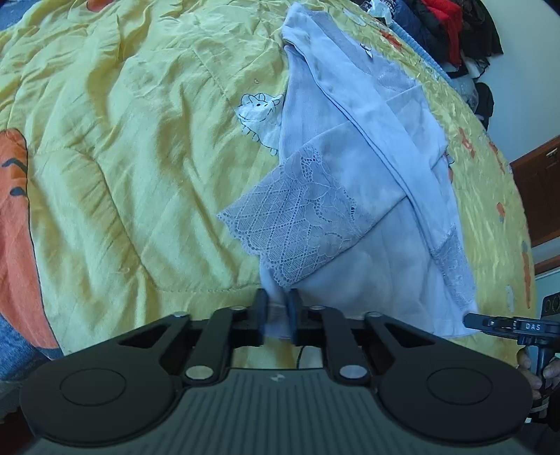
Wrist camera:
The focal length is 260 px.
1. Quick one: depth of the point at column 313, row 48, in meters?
About 0.282 m.
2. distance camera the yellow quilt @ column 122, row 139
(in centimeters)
I'd estimate 14.1 cm.
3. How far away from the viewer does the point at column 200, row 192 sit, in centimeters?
It's roughly 16.0 cm from the lens.
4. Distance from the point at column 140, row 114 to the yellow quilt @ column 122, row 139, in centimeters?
Roughly 2.1 cm.
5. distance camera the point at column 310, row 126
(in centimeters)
22.2 cm, roughly.
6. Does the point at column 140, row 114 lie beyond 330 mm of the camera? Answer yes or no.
no
